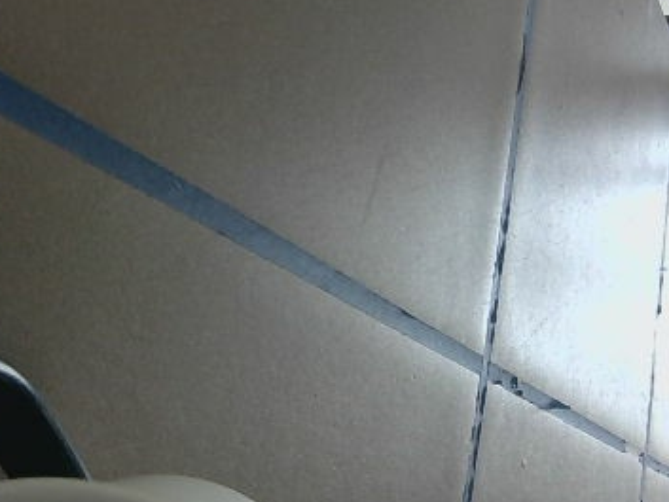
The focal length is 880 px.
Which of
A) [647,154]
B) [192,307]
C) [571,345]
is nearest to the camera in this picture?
[192,307]

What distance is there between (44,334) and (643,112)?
0.637 metres

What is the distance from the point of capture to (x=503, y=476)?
49.8cm

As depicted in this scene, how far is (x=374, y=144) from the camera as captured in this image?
1.201 ft

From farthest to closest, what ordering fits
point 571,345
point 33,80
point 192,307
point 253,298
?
point 571,345
point 253,298
point 192,307
point 33,80

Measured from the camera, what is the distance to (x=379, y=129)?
37.1cm

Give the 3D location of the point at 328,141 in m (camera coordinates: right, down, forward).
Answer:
(-0.002, -0.042, 0.336)

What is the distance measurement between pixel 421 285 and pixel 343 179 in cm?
8.3

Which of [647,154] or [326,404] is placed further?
[647,154]

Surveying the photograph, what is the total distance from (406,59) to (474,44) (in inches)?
3.09

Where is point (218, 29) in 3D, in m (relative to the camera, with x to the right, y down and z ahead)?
(-0.037, -0.071, 0.280)

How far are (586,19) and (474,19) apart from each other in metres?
0.193

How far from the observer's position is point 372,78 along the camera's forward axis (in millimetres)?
364

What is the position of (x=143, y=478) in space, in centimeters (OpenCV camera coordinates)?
(-5.4, 6.4, 24.6)

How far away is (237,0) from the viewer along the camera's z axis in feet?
0.942

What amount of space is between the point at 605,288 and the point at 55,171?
0.519 m

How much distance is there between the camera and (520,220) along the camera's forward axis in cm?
51.3

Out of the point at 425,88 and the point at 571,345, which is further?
the point at 571,345

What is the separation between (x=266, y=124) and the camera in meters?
0.303

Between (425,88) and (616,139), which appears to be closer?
(425,88)

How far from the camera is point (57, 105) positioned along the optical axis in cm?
22.4

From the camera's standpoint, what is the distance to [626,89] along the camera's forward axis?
2.303 feet
